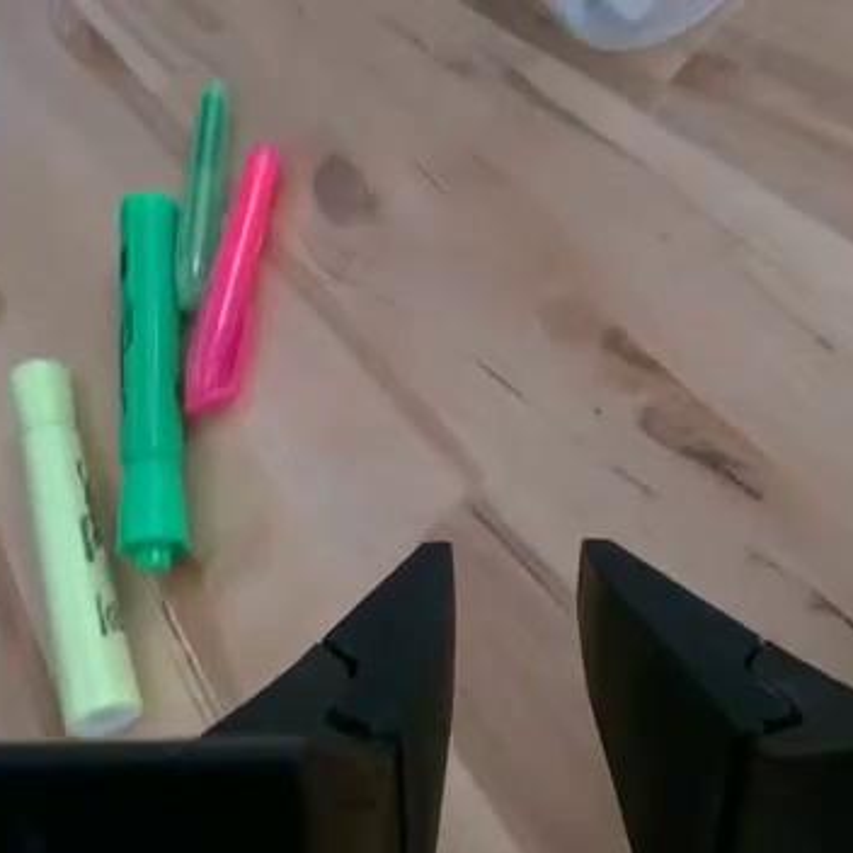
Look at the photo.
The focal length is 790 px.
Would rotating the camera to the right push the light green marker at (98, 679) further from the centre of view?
Yes
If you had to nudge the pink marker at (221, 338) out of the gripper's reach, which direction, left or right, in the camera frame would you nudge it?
Left
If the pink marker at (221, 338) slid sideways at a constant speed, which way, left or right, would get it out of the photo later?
Right
